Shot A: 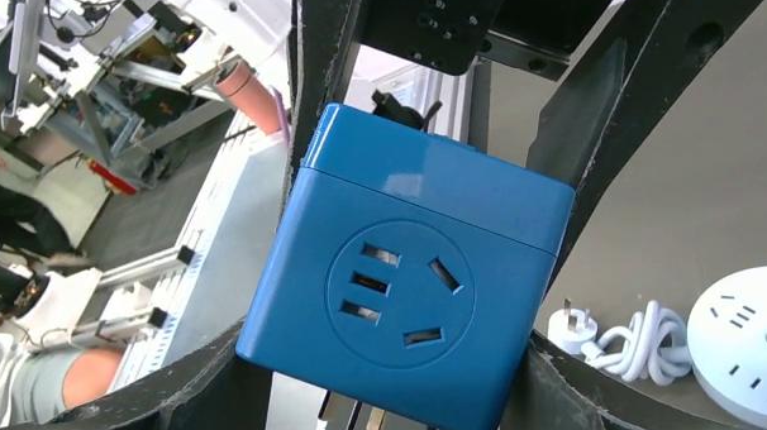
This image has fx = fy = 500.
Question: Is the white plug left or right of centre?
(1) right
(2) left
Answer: (1)

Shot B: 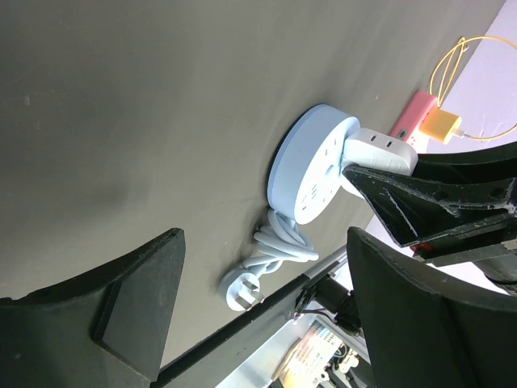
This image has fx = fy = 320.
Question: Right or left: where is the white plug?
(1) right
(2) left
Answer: (1)

